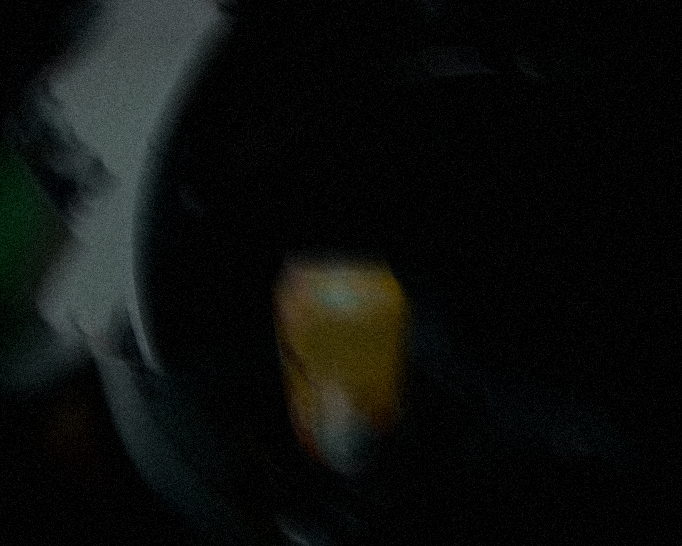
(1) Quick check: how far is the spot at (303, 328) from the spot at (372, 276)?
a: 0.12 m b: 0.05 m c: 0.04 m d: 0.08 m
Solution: c
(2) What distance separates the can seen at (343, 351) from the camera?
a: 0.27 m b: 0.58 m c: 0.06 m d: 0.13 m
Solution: c
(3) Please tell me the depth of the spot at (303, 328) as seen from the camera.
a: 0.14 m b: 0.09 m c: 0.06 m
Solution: c
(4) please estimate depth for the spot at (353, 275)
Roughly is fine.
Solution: 0.07 m
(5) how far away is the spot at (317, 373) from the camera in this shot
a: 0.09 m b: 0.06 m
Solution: b
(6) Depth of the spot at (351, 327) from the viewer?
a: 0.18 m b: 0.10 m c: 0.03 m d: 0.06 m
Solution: d
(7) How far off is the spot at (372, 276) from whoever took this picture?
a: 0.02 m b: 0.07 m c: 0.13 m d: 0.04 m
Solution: b
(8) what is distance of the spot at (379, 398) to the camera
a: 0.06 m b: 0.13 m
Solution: a
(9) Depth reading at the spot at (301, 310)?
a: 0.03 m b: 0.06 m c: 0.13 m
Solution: b
